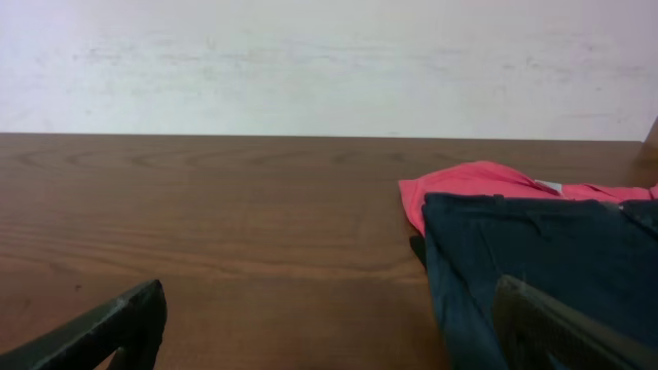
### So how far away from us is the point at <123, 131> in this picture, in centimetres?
63.0 centimetres

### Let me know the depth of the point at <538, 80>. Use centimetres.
55.4 centimetres

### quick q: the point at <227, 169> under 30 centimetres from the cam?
no

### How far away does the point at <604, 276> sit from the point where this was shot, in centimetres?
27.2 centimetres

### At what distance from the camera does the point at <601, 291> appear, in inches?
10.2 inches

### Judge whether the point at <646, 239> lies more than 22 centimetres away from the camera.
yes

